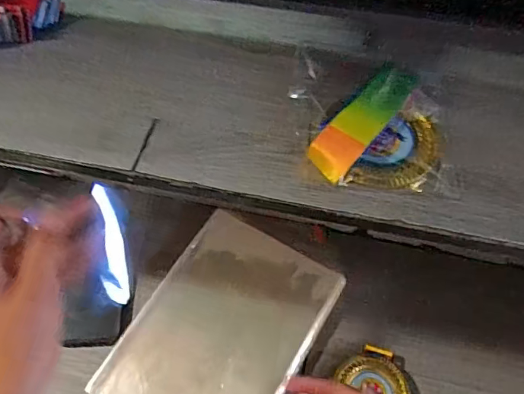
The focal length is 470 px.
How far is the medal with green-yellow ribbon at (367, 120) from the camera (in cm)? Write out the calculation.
Endpoints: (310, 140), (439, 139)
True span: about 9.0 cm
Span in the image = sqrt((439 - 310)^2 + (140 - 139)^2) = 129 px
Distance = focal length * true span / span in the image = 470 * 9.0 / 129 = 32.8 cm
